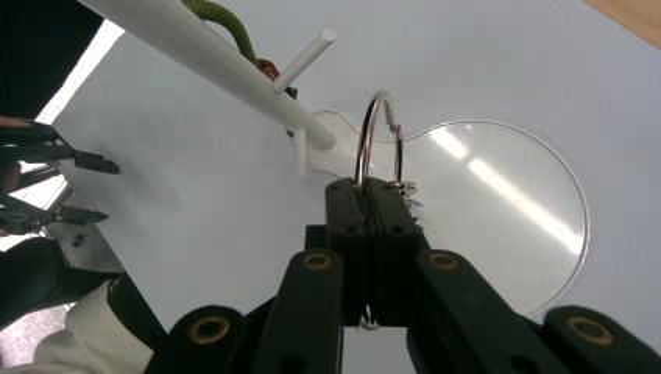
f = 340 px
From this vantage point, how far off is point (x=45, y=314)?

around 138.8 centimeters

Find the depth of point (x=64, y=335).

around 51.9 centimeters

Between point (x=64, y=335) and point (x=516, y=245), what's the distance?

around 63.9 centimeters

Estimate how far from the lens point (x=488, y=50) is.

around 29.2 centimeters

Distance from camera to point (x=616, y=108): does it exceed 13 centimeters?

yes

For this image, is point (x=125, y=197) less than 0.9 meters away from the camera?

yes

